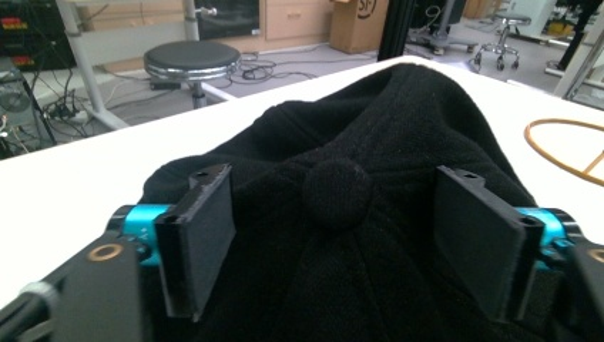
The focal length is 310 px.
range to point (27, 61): 1.65 m
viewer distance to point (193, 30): 1.69 m
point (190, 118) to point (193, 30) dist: 1.55 m
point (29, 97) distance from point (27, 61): 0.76 m
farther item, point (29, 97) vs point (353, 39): point (353, 39)
